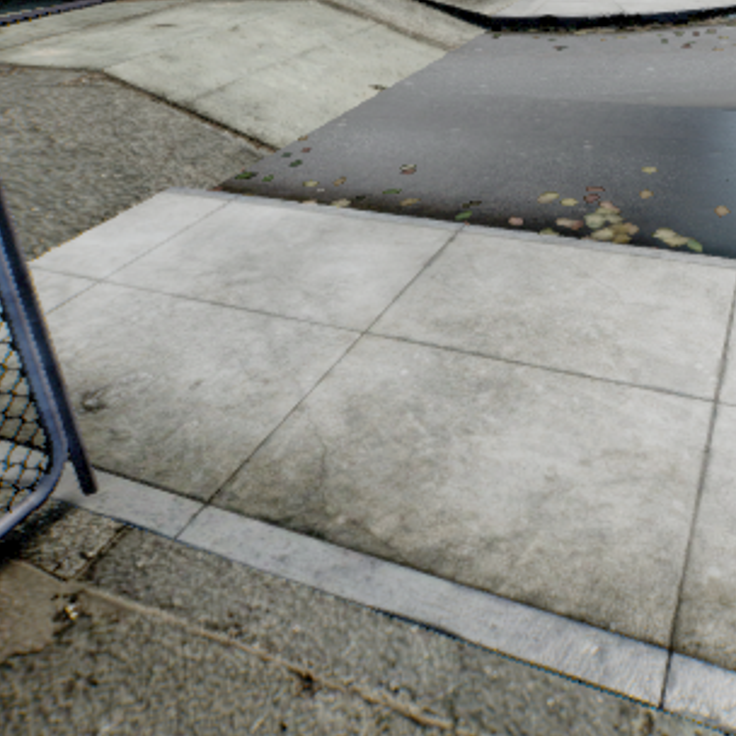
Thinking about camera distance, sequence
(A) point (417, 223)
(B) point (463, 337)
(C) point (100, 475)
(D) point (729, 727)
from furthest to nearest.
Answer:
(A) point (417, 223)
(B) point (463, 337)
(C) point (100, 475)
(D) point (729, 727)

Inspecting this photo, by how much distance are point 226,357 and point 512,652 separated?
2.25 m

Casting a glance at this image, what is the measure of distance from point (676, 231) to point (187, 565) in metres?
3.99

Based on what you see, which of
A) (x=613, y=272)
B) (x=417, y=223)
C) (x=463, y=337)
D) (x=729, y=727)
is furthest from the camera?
(x=417, y=223)

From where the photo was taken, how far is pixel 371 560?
10.1ft

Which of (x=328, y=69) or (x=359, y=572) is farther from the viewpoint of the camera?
(x=328, y=69)

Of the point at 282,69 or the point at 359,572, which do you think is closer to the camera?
the point at 359,572

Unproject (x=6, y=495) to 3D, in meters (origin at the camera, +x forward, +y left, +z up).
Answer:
(3.65, 1.50, -0.49)

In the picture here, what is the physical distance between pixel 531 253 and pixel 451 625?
2.73 metres

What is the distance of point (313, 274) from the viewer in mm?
4970

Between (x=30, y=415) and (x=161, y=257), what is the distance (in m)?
1.64

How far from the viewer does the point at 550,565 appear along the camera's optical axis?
2949 mm

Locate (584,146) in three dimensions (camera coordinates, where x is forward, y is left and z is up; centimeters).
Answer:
(694, -206, 210)

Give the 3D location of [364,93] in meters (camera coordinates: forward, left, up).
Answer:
(9.01, 0.05, 3.34)

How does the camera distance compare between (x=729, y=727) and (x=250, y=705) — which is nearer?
(x=729, y=727)

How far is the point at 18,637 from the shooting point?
3.05m

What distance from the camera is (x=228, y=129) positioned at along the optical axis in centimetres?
777

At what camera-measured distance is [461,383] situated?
388cm

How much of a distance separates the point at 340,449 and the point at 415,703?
3.99 feet

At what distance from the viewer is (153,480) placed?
11.8 ft

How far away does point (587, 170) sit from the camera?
21.1ft

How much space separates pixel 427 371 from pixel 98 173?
397cm

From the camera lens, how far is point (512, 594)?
2.88 meters
